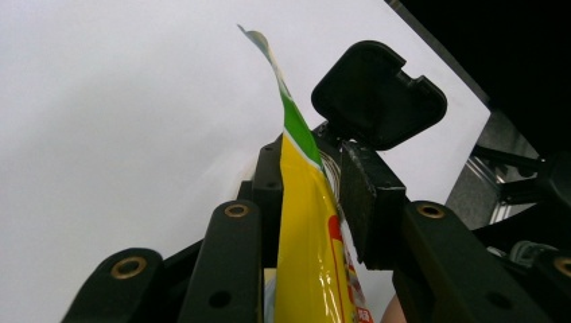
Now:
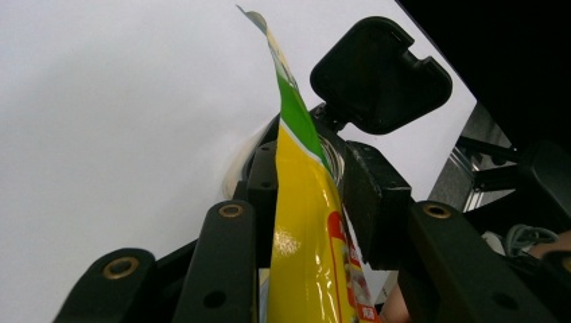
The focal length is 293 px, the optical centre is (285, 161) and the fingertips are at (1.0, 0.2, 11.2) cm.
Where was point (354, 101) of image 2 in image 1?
[355, 119]
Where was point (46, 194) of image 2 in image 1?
[68, 210]
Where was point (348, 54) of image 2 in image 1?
[344, 75]
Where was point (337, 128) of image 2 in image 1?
[340, 145]
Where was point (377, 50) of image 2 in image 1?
[371, 71]
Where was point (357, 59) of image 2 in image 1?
[353, 80]
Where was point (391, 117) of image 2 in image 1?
[391, 134]
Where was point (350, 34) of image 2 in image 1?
[345, 57]
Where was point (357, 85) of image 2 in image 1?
[356, 104]
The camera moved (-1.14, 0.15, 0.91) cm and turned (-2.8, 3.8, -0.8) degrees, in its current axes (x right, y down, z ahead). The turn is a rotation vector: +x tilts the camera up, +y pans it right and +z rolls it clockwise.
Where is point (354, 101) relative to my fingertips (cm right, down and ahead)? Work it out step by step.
Match in image 1: (355, 119)
Lens distortion: small
Corrected for the turn = (355, 119) rotated by (2.8, -3.8, 0.8) degrees = (336, 106)
Parallax in x = 336 - 354 = -18 px
Pixels from centre = 336 - 285 = 51 px
Depth = (focal length · move right - pixels from centre · move ahead) / parallax = (293 · (-1.14) - 51 · 0.91) / (-18) = (-334.02 - 46.41) / (-18) = -380.43 / (-18) = 21.1 cm
Right of the camera = (x - centre x) · depth / focal length = (354 - 285) · 21.1 / 293 = 5.0 cm
Down from the camera = (y - centre y) · depth / focal length = (101 - 161) · 21.1 / 293 = -4.3 cm
From the fingertips = (right, down, depth) - fingertips = (5.0, -4.3, 21.1) - (1.0, 0.2, 11.2) = (4.0, -4.5, 9.9) cm
If I closed now, would that point be between the fingertips? no
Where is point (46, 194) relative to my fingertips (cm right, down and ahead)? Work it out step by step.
Match in image 1: (68, 210)
Lens distortion: small
Corrected for the turn = (68, 210) rotated by (2.8, -3.8, 0.8) degrees = (37, 194)
Parallax in x = 37 - 46 = -9 px, too small to triangulate
Depth by eye ≈ 20.9 cm
Right of the camera ≈ -17.2 cm
Down from the camera ≈ 2.4 cm
From the fingertips = (right, down, depth) - fingertips = (-17.2, 2.4, 20.9) - (1.0, 0.2, 11.2) = (-18.2, 2.2, 9.7) cm
If I closed now, would that point be between the fingertips? no
